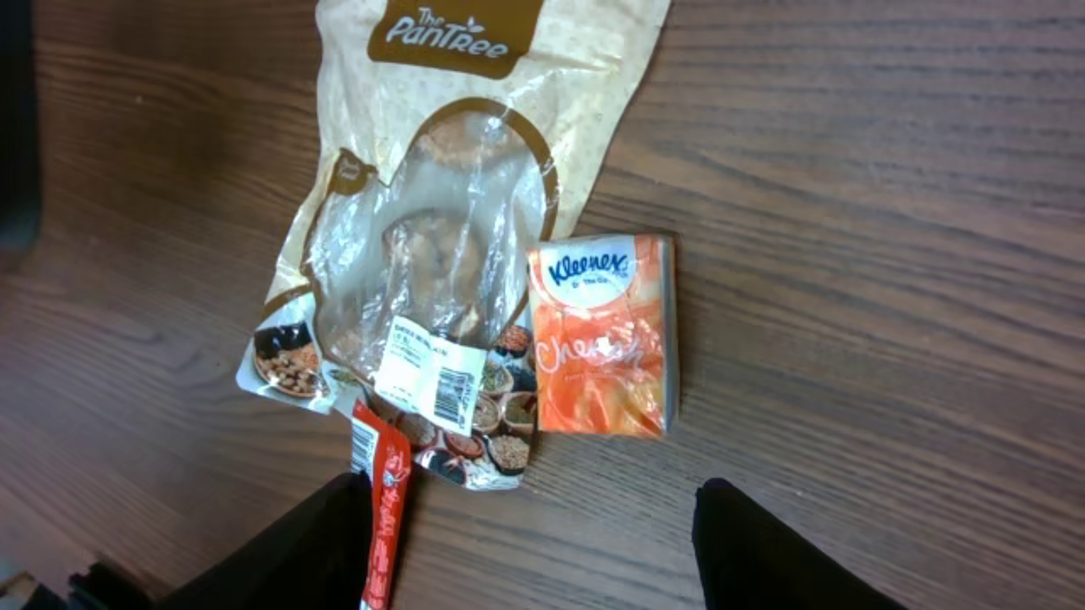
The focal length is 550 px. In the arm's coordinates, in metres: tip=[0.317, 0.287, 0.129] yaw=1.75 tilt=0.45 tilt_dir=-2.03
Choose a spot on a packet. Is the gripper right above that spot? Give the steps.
Packet: at (604, 319)
Going straight down, the gripper lands at: (653, 353)
Offset right in the picture: about -0.018 m
Offset up in the picture: about 0.012 m
Picture right, in the arm's axes = (cos(yaw), sin(yaw)) = (cos(1.75), sin(1.75)) = (-0.178, 0.984)
Picture up, in the arm's axes = (-sin(yaw), cos(yaw)) = (-0.984, -0.178)
Move = offset right * picture right + offset up * picture up = -0.018 * (-0.178, 0.984) + 0.012 * (-0.984, -0.178) = (-0.009, -0.020) m
New position = tip + move = (0.317, 0.287) + (-0.009, -0.020) = (0.308, 0.267) m
Length of the move = sqrt((-0.009)^2 + (-0.020)^2) = 0.022 m
Lined up (within 0.02 m)? 0.022 >= 0.02, so no
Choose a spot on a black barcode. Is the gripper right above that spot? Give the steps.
Black barcode: at (453, 383)
Going straight down, the gripper lands at: (653, 353)
Offset right in the picture: about -0.081 m
Offset up in the picture: about -0.021 m
Picture right, in the arm's axes = (cos(yaw), sin(yaw)) = (cos(1.75), sin(1.75)) = (-0.178, 0.984)
Picture up, in the arm's axes = (-sin(yaw), cos(yaw)) = (-0.984, -0.178)
Move = offset right * picture right + offset up * picture up = -0.081 * (-0.178, 0.984) + (-0.021) * (-0.984, -0.178) = (0.035, -0.076) m
New position = tip + move = (0.317, 0.287) + (0.035, -0.076) = (0.352, 0.211) m
Length of the move = sqrt(0.035^2 + (-0.076)^2) = 0.084 m
Lined up (within 0.02 m)? 0.084 >= 0.02, so no
